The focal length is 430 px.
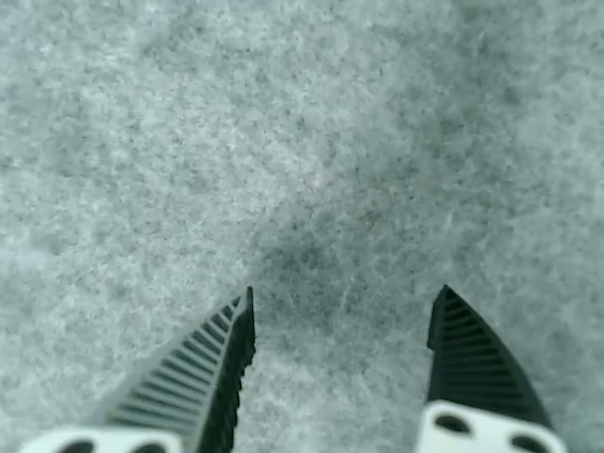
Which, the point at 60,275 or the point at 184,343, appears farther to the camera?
the point at 60,275

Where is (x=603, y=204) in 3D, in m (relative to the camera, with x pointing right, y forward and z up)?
(0.091, 0.129, 0.005)

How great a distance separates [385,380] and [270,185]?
7.5cm

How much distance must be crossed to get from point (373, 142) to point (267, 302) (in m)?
0.06

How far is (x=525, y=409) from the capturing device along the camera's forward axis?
0.07 metres

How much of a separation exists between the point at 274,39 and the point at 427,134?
0.05 metres

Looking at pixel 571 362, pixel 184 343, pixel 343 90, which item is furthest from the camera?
pixel 571 362

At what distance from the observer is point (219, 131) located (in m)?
0.12

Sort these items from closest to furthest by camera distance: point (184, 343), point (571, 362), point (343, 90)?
point (184, 343) < point (343, 90) < point (571, 362)

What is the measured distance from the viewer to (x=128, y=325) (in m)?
0.13

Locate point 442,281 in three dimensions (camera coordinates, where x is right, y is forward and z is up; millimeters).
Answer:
(44, 133, -19)

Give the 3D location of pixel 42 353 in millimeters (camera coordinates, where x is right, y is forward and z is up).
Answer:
(-80, 132, -41)

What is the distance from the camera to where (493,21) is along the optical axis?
0.12 m

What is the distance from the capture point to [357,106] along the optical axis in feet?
0.39

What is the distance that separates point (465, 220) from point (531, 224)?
0.80 inches

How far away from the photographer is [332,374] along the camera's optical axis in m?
0.14

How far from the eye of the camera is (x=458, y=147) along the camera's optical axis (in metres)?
0.12

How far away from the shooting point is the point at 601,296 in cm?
13.6

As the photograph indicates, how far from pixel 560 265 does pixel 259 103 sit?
0.10 m

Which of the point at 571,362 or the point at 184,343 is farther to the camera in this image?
the point at 571,362

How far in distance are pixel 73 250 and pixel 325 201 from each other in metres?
0.07

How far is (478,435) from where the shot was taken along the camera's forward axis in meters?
0.07

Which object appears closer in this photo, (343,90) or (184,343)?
(184,343)
